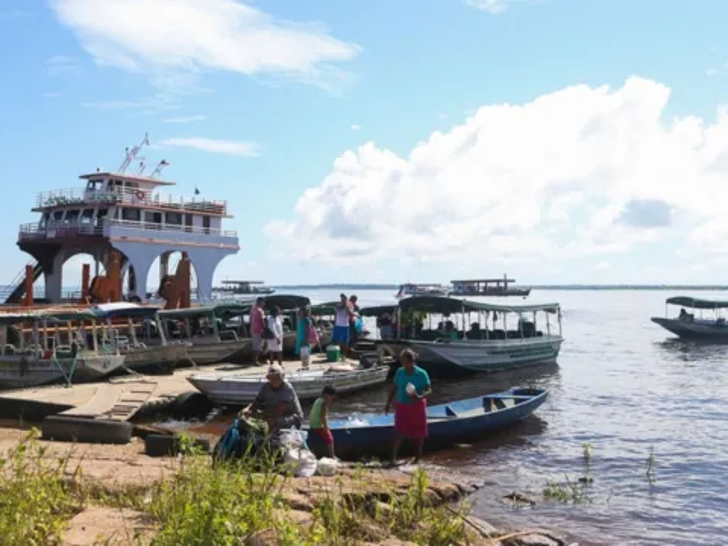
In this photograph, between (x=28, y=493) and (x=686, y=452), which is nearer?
(x=28, y=493)

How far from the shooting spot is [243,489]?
22.3ft

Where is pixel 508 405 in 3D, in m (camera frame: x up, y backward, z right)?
(-3.09, -17.40, 3.37)

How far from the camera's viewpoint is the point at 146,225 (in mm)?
34944

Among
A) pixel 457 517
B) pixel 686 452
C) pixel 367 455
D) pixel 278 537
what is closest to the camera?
pixel 278 537

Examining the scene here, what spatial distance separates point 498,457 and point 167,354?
1117cm

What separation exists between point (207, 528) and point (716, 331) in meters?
47.7

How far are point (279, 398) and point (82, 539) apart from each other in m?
4.39

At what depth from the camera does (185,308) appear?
28557mm

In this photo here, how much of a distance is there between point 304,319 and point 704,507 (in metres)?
12.8

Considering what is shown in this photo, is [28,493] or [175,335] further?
[175,335]

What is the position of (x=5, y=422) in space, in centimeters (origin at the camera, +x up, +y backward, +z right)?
(-331, -1625, -793)

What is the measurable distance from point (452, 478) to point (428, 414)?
329cm

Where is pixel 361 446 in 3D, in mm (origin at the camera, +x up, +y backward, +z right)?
(-3072, -13143, -43)

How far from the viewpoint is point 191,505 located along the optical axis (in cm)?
614

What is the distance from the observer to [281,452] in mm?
9835

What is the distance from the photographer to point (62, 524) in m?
6.23

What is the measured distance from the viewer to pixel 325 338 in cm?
2952

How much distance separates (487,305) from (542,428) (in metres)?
8.00

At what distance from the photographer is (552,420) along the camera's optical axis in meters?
19.3

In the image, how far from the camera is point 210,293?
37910mm

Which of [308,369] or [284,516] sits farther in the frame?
[308,369]

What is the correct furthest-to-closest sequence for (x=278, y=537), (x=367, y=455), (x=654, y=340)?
(x=654, y=340)
(x=367, y=455)
(x=278, y=537)
